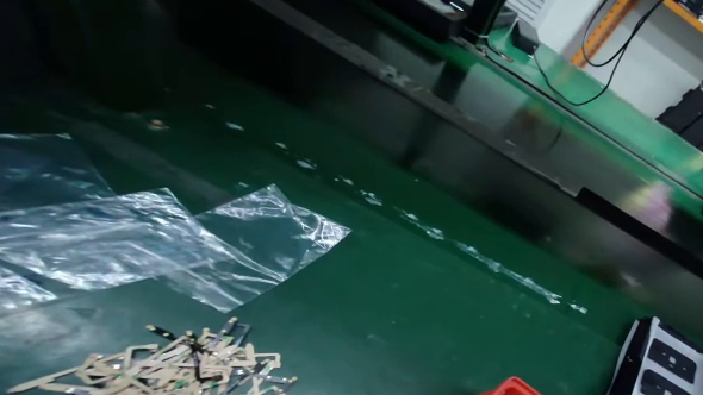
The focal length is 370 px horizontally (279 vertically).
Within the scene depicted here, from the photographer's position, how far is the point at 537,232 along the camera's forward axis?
36.48 inches

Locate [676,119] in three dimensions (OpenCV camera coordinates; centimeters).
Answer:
(210.4, -79.0, 223.9)

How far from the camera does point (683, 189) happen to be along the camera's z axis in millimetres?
706

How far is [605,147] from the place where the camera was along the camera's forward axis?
0.778m

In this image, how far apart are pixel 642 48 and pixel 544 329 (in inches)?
108.33

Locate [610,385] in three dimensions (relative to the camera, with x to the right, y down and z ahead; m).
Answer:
(0.230, 0.229, 0.259)

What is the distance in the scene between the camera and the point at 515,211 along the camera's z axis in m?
0.953

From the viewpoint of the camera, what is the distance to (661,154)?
811 mm

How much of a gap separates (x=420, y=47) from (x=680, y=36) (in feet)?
6.825

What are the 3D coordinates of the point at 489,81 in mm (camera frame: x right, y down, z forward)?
(291, -327, 871)

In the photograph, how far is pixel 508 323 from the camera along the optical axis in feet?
1.001

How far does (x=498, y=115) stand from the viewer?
2.854ft

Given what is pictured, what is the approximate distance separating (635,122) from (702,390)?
93.3cm

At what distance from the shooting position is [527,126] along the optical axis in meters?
0.851

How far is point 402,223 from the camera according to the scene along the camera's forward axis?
1.333 ft
